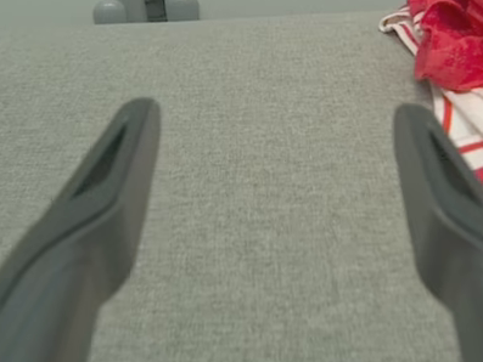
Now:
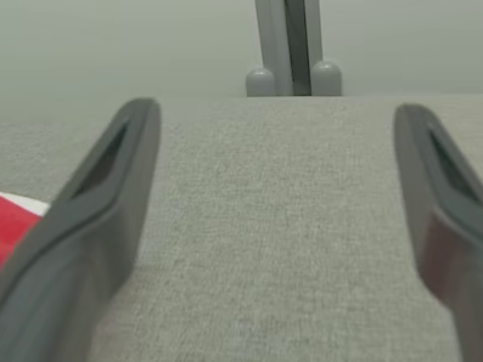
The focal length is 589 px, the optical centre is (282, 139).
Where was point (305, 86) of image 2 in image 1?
[160, 14]
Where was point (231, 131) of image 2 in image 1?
[20, 61]
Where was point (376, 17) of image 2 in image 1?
out of view
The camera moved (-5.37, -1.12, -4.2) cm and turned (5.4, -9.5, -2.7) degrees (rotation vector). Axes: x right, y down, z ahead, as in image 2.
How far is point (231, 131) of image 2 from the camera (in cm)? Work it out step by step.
Match in image 1: (20, 61)
Lens distortion: small
With the camera's turn undone = (20, 61) rotated by (-5.4, 9.5, 2.7) degrees = (134, 111)
Shift in x = 134 - 231 = -97 px
Pixels from centre = 134 - 282 = -148 px
Depth = (focal length * move right - pixels from centre * move ahead) / shift = (589 * (-5.37) - (-148) * (-4.2)) / (-97) = (-3162.93 - 621.6) / (-97) = -3784.53 / (-97) = 39.0 cm
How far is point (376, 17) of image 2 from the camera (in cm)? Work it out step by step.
Match in image 1: out of view, so can't triangulate
Depth: about 74.1 cm
